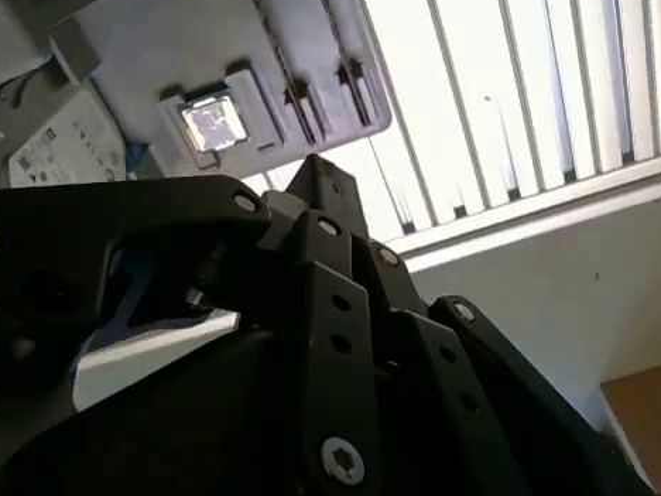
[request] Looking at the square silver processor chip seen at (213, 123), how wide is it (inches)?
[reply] 1.4 in.
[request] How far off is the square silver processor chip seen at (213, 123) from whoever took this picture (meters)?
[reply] 0.355 m.
